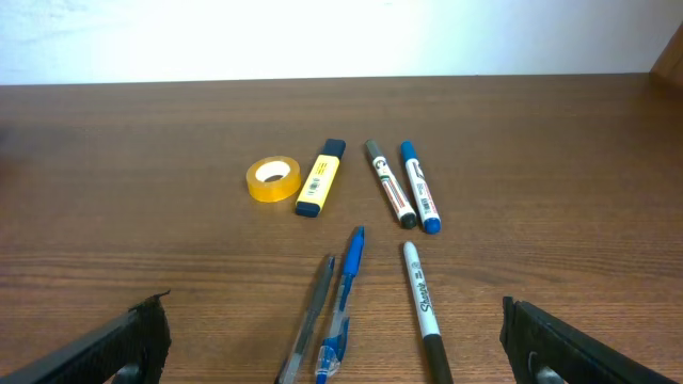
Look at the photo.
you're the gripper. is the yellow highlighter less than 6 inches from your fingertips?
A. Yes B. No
B
